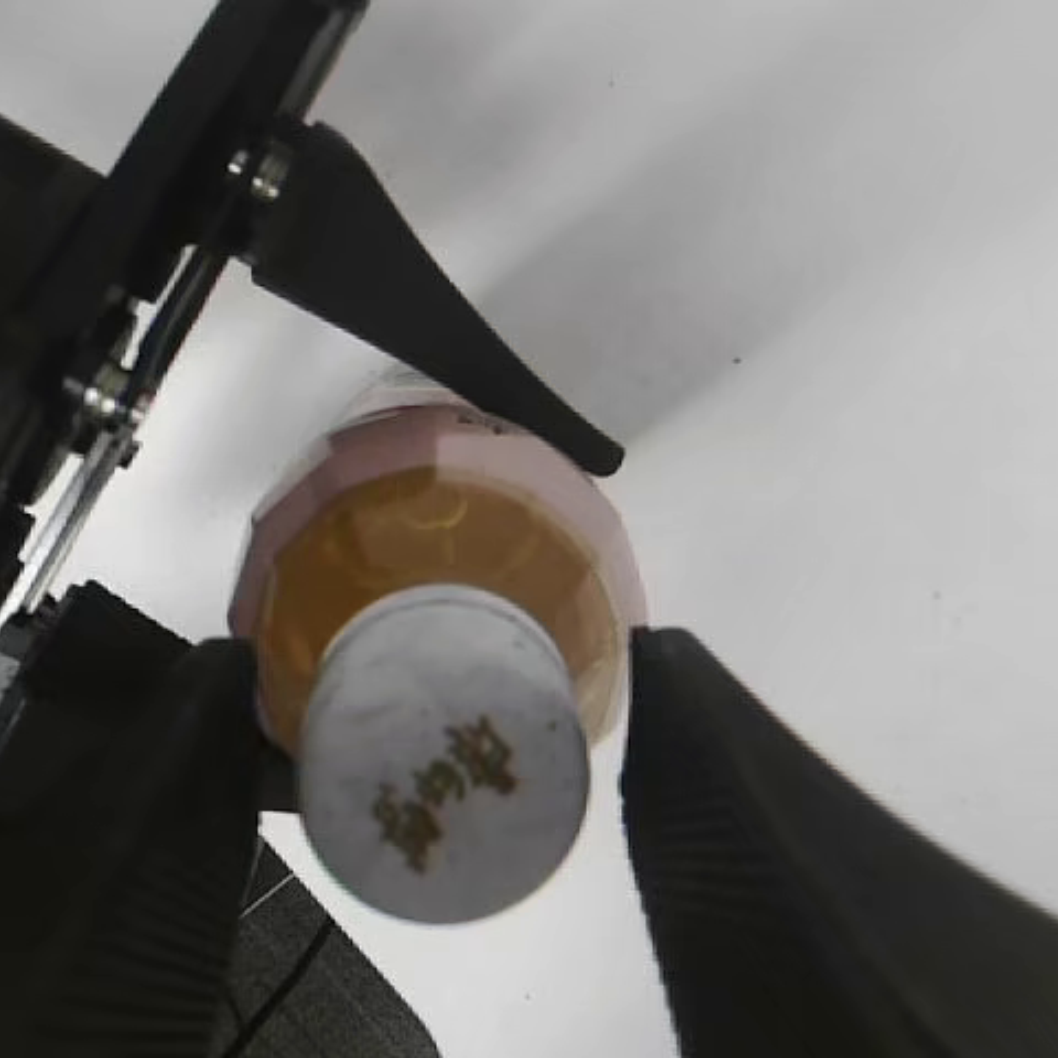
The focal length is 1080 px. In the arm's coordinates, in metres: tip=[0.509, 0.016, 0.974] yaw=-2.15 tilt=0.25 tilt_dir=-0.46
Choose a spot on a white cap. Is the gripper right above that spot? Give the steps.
White cap: pixel (444, 761)
Where the gripper would land: (444, 716)
Error right in the picture: about 0.000 m
Error up in the picture: about 0.006 m, ignoring height (the point only appears below the landing spot because of the viewpoint)
Picture right, in the arm's axes = (cos(yaw), sin(yaw)) = (cos(-2.15), sin(-2.15)) = (-0.547, -0.837)
Picture up, in the arm's axes = (-sin(yaw), cos(yaw)) = (0.837, -0.547)
Move = error right * picture right + error up * picture up = 0.000 * (-0.547, -0.837) + 0.006 * (0.837, -0.547) = (0.005, -0.003) m
New position = tip + move = (0.509, 0.016) + (0.005, -0.003) = (0.514, 0.013) m
Length of the move = sqrt(0.005^2 + (-0.003)^2) = 0.006 m
Lined up (within 0.02 m)? 0.006 < 0.02, so yes
